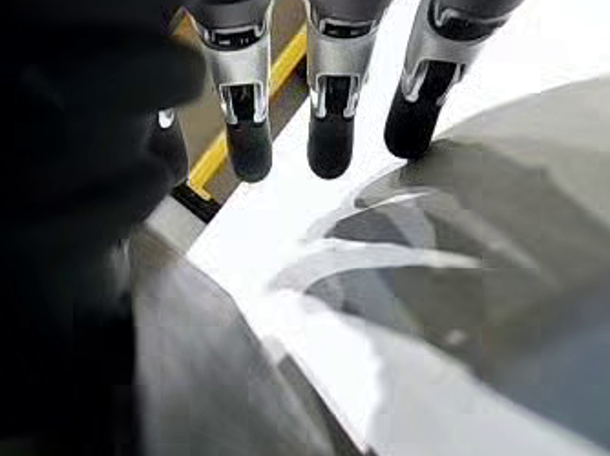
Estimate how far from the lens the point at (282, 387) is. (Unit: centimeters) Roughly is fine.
Depth: 12 centimeters.
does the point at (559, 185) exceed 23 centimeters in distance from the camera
no
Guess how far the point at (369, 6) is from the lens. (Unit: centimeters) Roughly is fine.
Approximately 10 centimeters.
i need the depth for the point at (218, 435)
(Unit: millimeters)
It's 86 millimeters away.
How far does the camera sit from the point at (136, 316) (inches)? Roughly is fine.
Somewhere near 3 inches.
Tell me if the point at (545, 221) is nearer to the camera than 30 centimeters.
yes
